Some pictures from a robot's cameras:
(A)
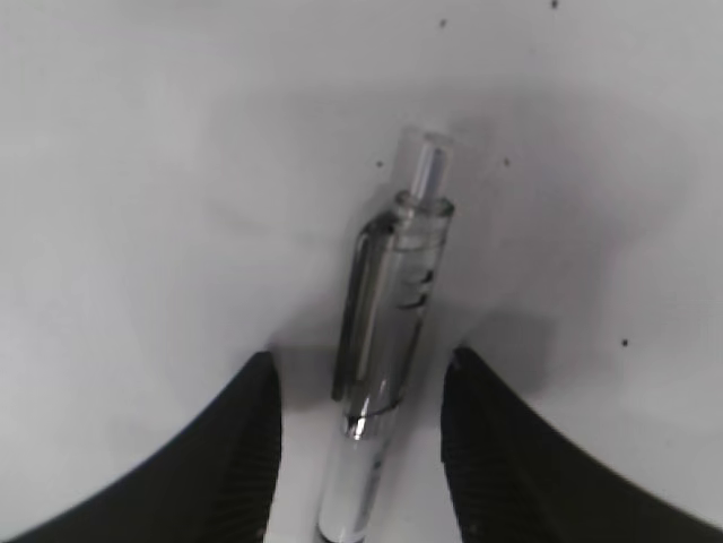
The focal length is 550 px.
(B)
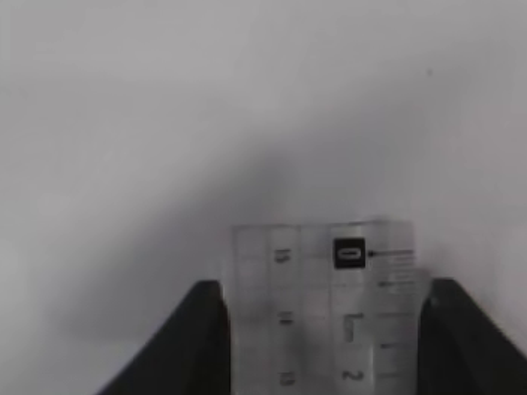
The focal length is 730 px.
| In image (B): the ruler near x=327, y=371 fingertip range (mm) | 12 |
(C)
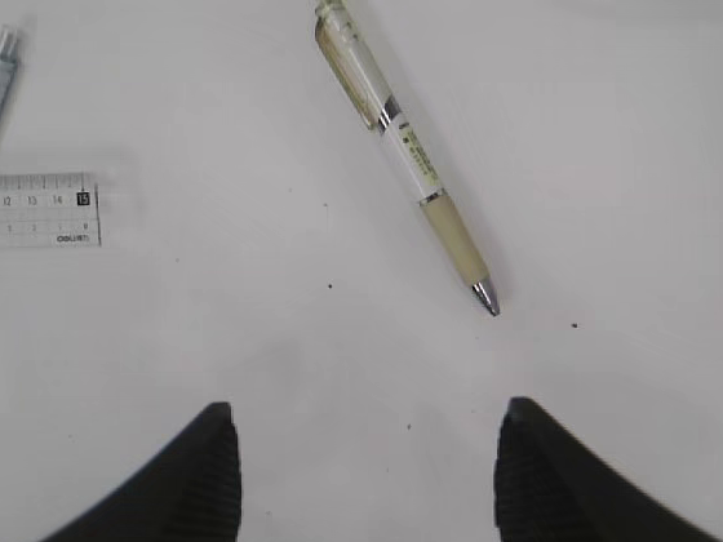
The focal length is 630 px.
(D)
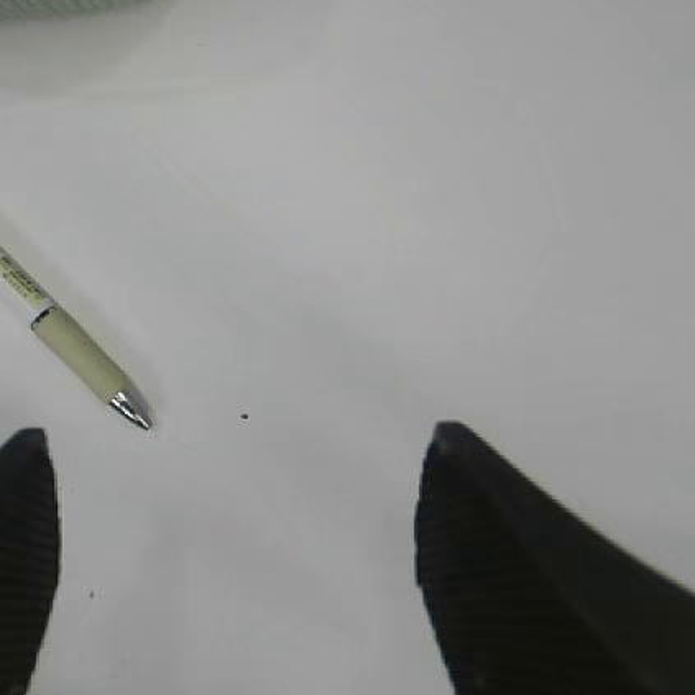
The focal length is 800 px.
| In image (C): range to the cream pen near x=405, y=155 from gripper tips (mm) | 145 |
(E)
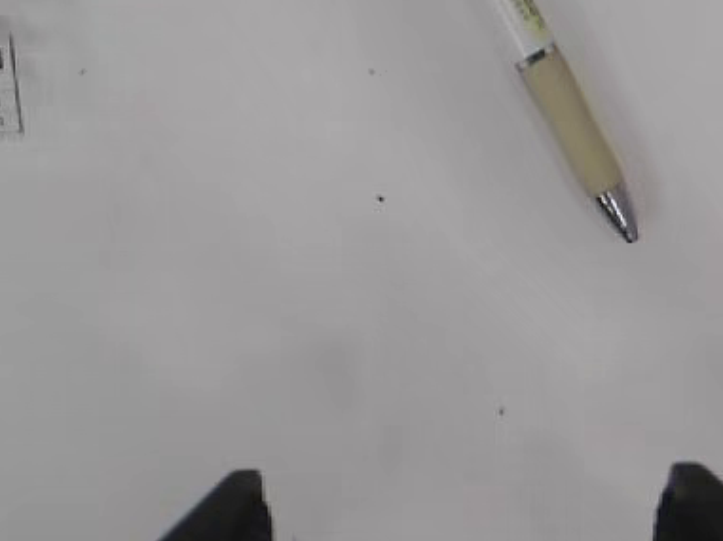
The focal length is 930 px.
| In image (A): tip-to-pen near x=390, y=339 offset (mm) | right 6, up 15, back 12 |
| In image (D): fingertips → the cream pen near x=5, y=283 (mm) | 183 |
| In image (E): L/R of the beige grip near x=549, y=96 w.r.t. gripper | right |
